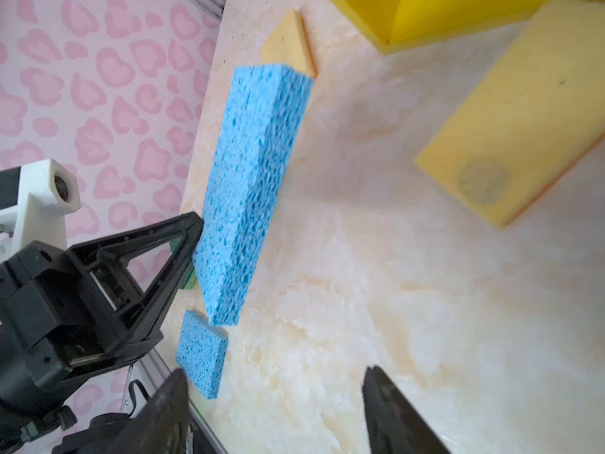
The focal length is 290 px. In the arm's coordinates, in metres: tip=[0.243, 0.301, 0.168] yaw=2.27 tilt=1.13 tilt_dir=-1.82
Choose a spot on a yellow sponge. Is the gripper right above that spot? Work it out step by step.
Yellow sponge: at (590, 57)
Where the gripper would land: (464, 358)
Offset right in the picture ~ 0.097 m
Offset up in the picture ~ 0.140 m
Picture right, in the arm's axes = (cos(yaw), sin(yaw)) = (cos(2.27), sin(2.27)) = (-0.644, 0.765)
Picture up, in the arm's axes = (-sin(yaw), cos(yaw)) = (-0.765, -0.644)
Move = offset right * picture right + offset up * picture up = 0.097 * (-0.644, 0.765) + 0.140 * (-0.765, -0.644) = (-0.170, -0.016) m
Goal = tip + move = (0.243, 0.301) + (-0.170, -0.016) = (0.073, 0.285) m
Length of the move = sqrt((-0.170)**2 + (-0.016)**2) = 0.171 m
Lined up (within 0.02 m)? 0.171 >= 0.02, so no
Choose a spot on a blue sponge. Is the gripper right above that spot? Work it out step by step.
Blue sponge: at (269, 90)
Where the gripper would land: (464, 358)
Offset right in the picture ~ 0.004 m
Offset up in the picture ~ 0.105 m
Picture right, in the arm's axes = (cos(yaw), sin(yaw)) = (cos(2.27), sin(2.27)) = (-0.644, 0.765)
Picture up, in the arm's axes = (-sin(yaw), cos(yaw)) = (-0.765, -0.644)
Move = offset right * picture right + offset up * picture up = 0.004 * (-0.644, 0.765) + 0.105 * (-0.765, -0.644) = (-0.083, -0.065) m
Goal = tip + move = (0.243, 0.301) + (-0.083, -0.065) = (0.160, 0.236) m
Length of the move = sqrt((-0.083)**2 + (-0.065)**2) = 0.105 m
Lined up (within 0.02 m)? 0.105 >= 0.02, so no
